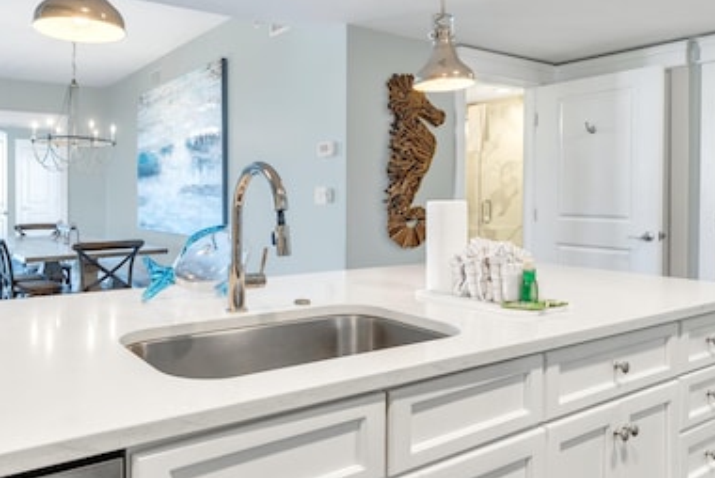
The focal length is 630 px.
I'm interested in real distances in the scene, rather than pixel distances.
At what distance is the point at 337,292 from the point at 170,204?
4124 mm

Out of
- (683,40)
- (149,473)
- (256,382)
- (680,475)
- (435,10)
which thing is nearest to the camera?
(149,473)

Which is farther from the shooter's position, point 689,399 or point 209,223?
point 209,223

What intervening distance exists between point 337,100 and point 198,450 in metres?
3.18

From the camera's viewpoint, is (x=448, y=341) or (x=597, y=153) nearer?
(x=448, y=341)

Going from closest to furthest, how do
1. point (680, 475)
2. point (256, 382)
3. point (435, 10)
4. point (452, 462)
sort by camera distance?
point (256, 382) → point (452, 462) → point (680, 475) → point (435, 10)

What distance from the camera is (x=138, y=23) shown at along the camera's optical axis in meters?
4.76

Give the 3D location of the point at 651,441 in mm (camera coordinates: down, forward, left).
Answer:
(515, 1670, -735)

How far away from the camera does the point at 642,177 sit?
4.27m

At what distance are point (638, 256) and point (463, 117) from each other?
4.77ft

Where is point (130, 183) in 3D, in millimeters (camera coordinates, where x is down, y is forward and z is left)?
(-602, 6606, 2473)

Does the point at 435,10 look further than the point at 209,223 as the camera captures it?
No

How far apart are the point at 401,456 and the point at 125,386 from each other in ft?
1.61

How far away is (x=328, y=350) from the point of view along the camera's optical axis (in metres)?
1.68

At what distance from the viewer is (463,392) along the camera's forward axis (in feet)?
3.95

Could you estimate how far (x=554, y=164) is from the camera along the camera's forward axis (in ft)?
15.6

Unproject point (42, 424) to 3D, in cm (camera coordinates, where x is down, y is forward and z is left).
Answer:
(23, 73, 39)

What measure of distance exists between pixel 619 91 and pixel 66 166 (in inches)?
230

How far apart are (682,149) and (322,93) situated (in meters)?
2.37

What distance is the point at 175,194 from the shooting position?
5537 millimetres

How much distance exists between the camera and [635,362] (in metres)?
1.62

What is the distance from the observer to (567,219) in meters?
4.72

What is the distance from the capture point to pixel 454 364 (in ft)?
3.80
